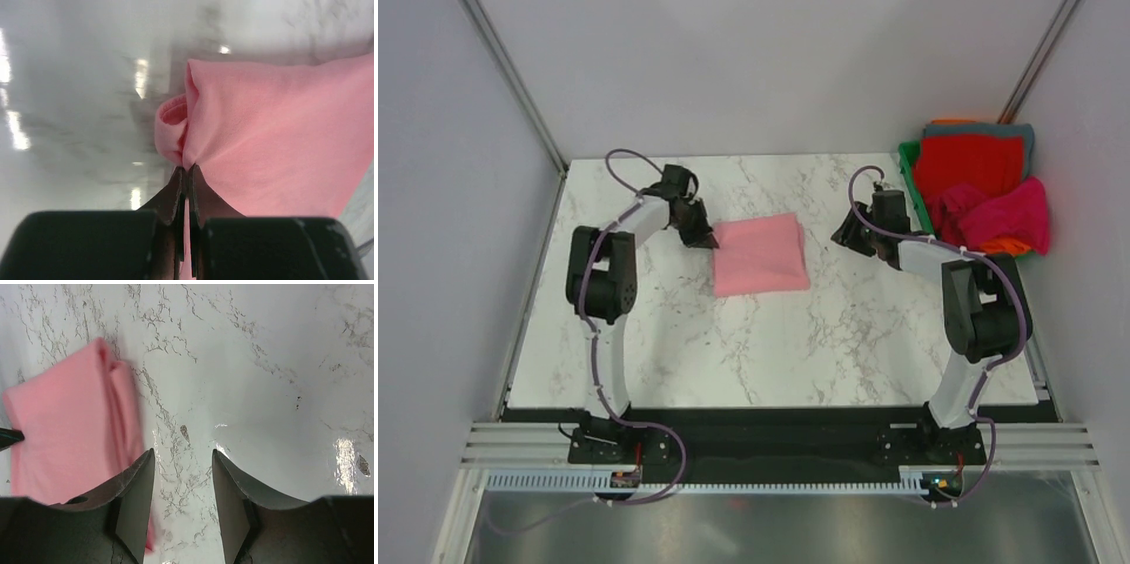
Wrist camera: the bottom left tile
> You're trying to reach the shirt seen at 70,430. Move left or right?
I'm going with left.
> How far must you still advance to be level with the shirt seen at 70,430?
8.4 cm along the approach axis.
